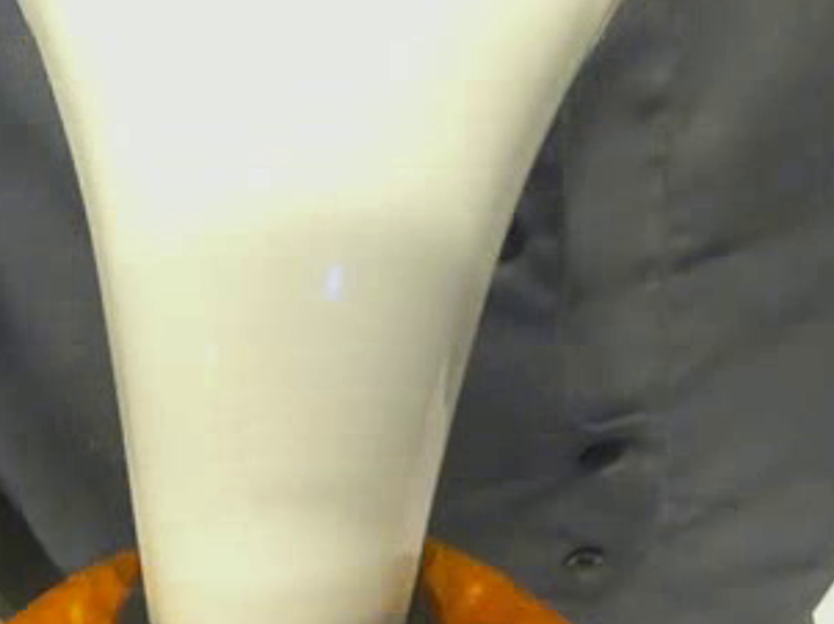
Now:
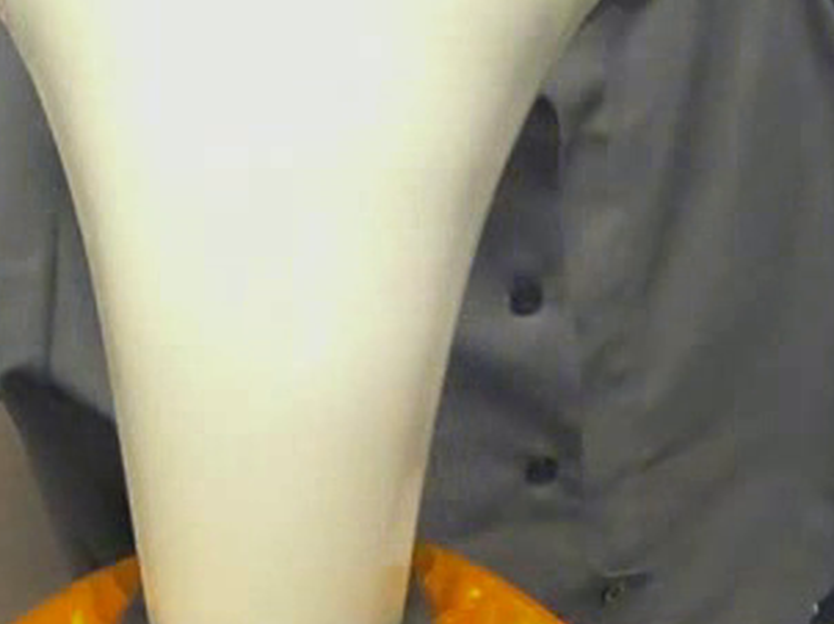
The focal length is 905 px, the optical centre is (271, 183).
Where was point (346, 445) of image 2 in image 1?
moved
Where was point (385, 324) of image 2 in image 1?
moved
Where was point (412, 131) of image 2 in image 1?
moved
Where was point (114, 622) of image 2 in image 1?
on the gripper
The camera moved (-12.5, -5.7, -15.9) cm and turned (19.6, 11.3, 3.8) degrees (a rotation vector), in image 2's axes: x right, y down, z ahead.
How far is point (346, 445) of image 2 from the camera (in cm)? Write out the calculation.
In image 1: it moved, so can't triangulate
Depth ≈ 10.1 cm
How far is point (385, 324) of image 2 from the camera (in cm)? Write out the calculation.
In image 1: it moved, so can't triangulate
Depth ≈ 10.3 cm
